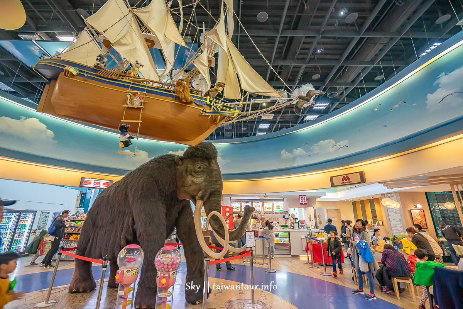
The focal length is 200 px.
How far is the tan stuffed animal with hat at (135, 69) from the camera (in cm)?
312.7
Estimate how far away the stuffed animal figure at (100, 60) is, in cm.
308.8
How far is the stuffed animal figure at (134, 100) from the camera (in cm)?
270.3
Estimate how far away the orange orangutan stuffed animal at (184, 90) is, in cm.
290.6
